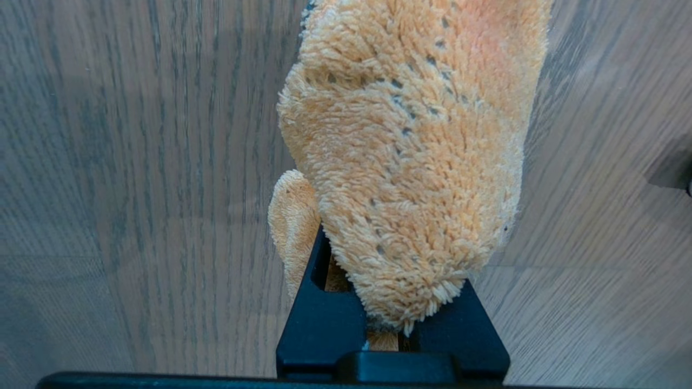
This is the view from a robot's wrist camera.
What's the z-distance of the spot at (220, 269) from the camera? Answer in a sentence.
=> Along the camera's viewing axis, the spot at (220, 269) is 22.0cm out.
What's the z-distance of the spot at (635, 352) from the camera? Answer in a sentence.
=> Along the camera's viewing axis, the spot at (635, 352) is 32.6cm out.
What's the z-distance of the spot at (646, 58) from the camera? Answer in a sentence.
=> Along the camera's viewing axis, the spot at (646, 58) is 17.4cm out.
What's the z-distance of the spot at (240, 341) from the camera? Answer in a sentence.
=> Along the camera's viewing axis, the spot at (240, 341) is 25.9cm out.
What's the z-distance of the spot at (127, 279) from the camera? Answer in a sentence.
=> Along the camera's viewing axis, the spot at (127, 279) is 21.3cm out.
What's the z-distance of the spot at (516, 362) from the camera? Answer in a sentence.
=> Along the camera's viewing axis, the spot at (516, 362) is 31.5cm out.
